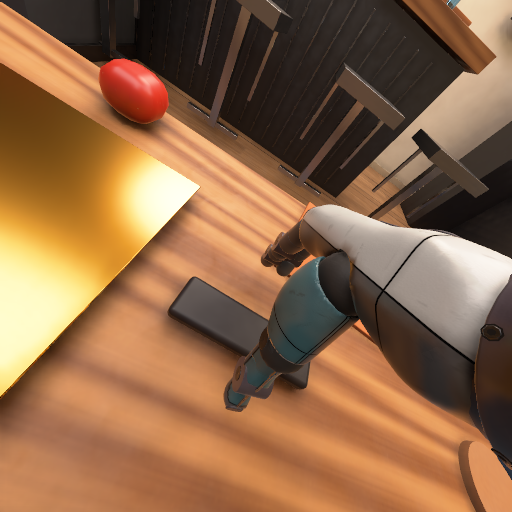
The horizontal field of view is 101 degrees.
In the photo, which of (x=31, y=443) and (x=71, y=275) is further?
(x=71, y=275)

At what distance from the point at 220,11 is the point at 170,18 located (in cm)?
33.4

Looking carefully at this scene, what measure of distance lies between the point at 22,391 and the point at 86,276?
8.5cm

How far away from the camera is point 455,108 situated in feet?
7.89

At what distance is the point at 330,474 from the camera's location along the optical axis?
0.20m

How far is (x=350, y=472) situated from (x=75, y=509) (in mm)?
234

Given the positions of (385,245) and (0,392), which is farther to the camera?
(0,392)

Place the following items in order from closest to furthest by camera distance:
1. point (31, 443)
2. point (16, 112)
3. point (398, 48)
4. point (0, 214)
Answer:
1. point (31, 443)
2. point (0, 214)
3. point (16, 112)
4. point (398, 48)

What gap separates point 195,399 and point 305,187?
1502mm

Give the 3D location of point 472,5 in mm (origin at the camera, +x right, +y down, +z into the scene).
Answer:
(1995, -2308, 1915)

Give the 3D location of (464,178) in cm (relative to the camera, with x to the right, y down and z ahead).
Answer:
(107.2, -39.9, 106.9)

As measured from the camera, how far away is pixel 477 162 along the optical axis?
6.544 ft

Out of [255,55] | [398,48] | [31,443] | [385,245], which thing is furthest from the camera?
[255,55]

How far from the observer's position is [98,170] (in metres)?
0.24

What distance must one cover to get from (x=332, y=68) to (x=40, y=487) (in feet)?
5.94

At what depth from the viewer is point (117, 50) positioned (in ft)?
4.35

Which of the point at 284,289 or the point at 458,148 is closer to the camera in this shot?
the point at 284,289

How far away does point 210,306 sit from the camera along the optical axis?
219 mm

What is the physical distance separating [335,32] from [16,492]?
182.5 centimetres

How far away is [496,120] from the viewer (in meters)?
2.39

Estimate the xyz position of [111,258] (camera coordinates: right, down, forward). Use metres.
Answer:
(-0.136, 0.002, 0.195)

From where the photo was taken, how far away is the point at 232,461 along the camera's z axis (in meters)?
0.17

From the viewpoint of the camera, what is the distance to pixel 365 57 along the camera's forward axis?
1186mm
